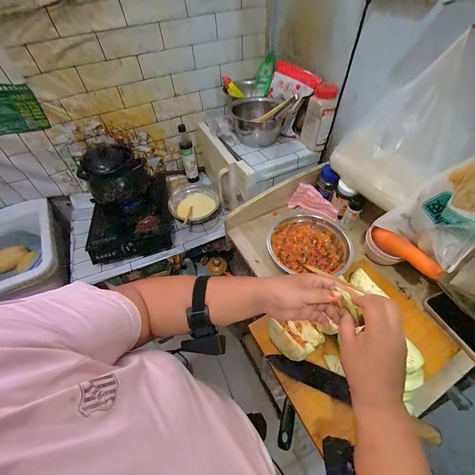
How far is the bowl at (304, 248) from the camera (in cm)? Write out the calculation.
Endpoints: (266, 246), (352, 246)
True span ≈ 23.0 cm
Apparent span = 352 - 266 = 86 px
Focal length ≈ 240 px
Distance = focal length × true span / apparent span = 240 × 23.0 / 86 = 64.2 cm
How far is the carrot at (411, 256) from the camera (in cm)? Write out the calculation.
Endpoints: (371, 231), (443, 272)
True span ≈ 19.4 cm
Apparent span = √((443 - 371)² + (272 - 231)²) = 83 px
Distance = focal length × true span / apparent span = 240 × 19.4 / 83 = 56.1 cm
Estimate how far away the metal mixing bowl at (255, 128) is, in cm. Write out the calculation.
Endpoints: (231, 120), (283, 120)
True span ≈ 18.8 cm
Apparent span = 283 - 231 = 52 px
Distance = focal length × true span / apparent span = 240 × 18.8 / 52 = 86.8 cm
